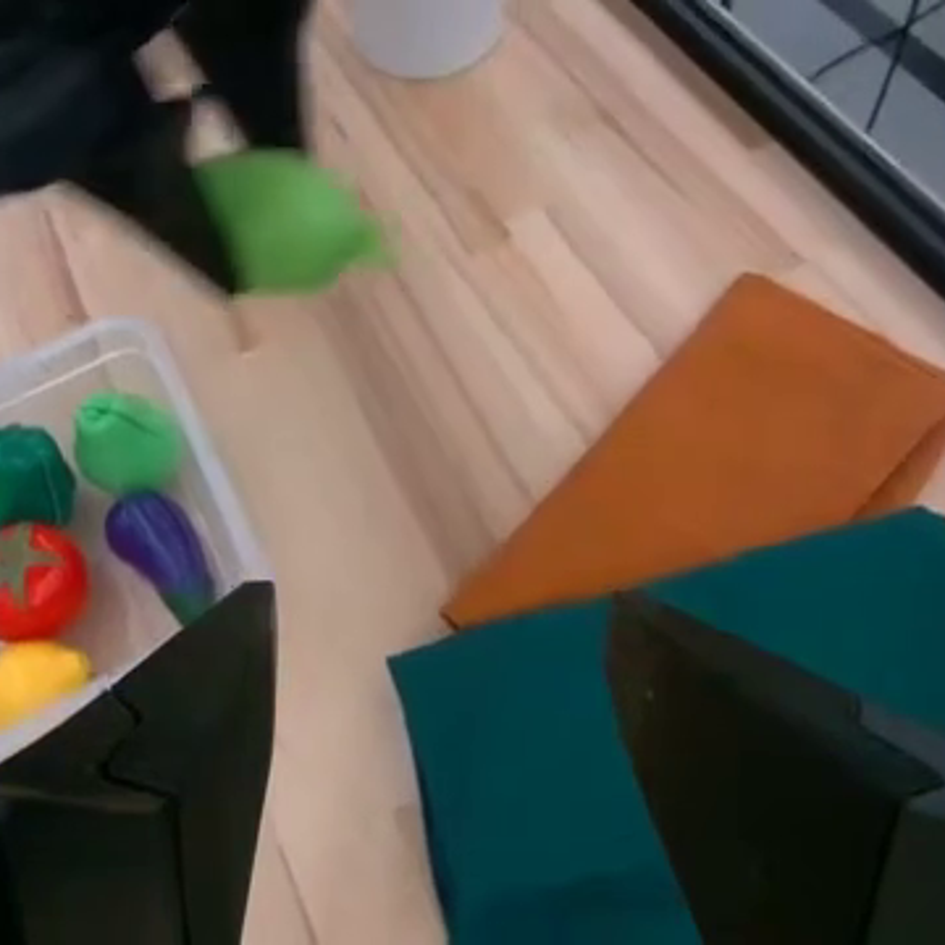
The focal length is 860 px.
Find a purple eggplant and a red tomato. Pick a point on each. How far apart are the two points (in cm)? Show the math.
Purple eggplant: at (145, 523), depth ≈ 38.2 cm
Red tomato: at (24, 586), depth ≈ 36.3 cm
Gap across the image ≈ 5.4 cm
Depth gap = 38.2 - 36.3 = 1.9 cm
Distance = sqrt(gap across the image^2 + depth gap^2) = sqrt(5.4^2 + 1.9^2) = 5.7 cm
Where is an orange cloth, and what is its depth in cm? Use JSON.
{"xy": [775, 442], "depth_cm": 38.1}
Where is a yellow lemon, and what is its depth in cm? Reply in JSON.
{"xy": [35, 670], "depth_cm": 35.3}
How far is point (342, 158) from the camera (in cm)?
51.5
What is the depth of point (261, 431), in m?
0.44
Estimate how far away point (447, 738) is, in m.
0.34
